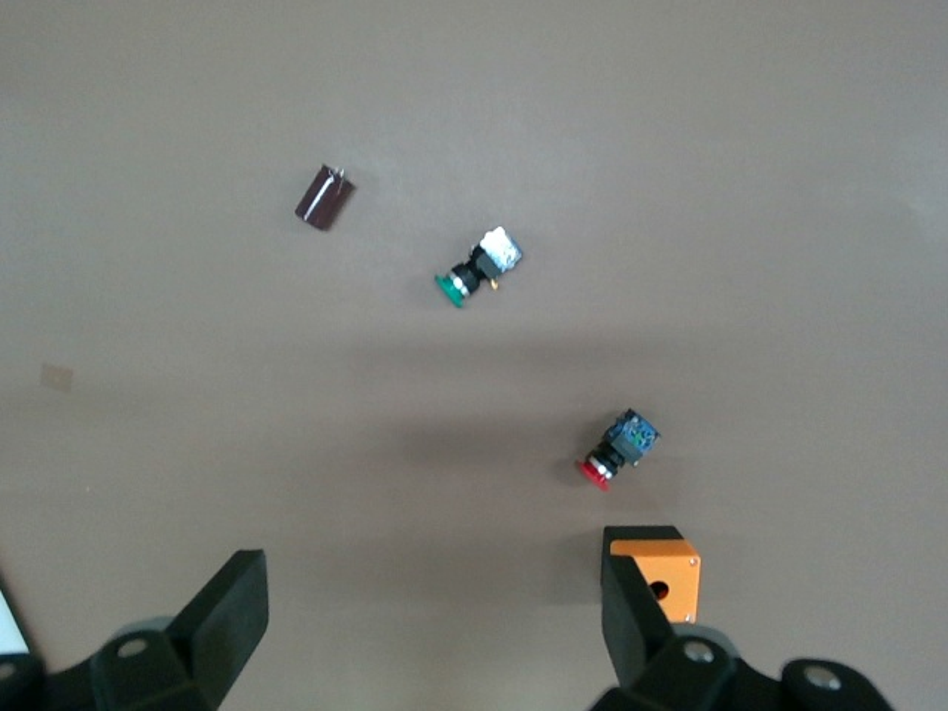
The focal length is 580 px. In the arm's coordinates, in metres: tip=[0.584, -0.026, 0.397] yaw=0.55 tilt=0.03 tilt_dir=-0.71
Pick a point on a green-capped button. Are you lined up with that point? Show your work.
Green-capped button: at (479, 271)
Spot straight below the gripper: (458, 359)
Offset right in the image ~ 0.020 m
Offset up in the image ~ 0.084 m
Image right, in the arm's axes = (cos(yaw), sin(yaw)) = (cos(0.55), sin(0.55)) = (0.853, 0.523)
Image up, in the arm's axes = (-sin(yaw), cos(yaw)) = (-0.523, 0.853)
Move = offset right * image right + offset up * image up = 0.020 * (0.853, 0.523) + 0.084 * (-0.523, 0.853) = (-0.027, 0.082) m
Goal = tip + move = (0.584, -0.026) + (-0.027, 0.082) = (0.557, 0.056) m
Distance to move = sqrt((-0.027)**2 + 0.082**2) = 0.086 m
Lined up (within 0.02 m)? 0.086 >= 0.02, so no
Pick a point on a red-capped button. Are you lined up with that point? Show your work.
Red-capped button: at (616, 451)
Spot straight below the gripper: (458, 359)
Offset right in the image ~ 0.151 m
Offset up in the image ~ -0.088 m
Image right, in the arm's axes = (cos(yaw), sin(yaw)) = (cos(0.55), sin(0.55)) = (0.853, 0.523)
Image up, in the arm's axes = (-sin(yaw), cos(yaw)) = (-0.523, 0.853)
Move = offset right * image right + offset up * image up = 0.151 * (0.853, 0.523) + (-0.088) * (-0.523, 0.853) = (0.175, 0.004) m
Goal = tip + move = (0.584, -0.026) + (0.175, 0.004) = (0.759, -0.022) m
Distance to move = sqrt(0.175**2 + 0.004**2) = 0.175 m
Lined up (within 0.02 m)? 0.175 >= 0.02, so no
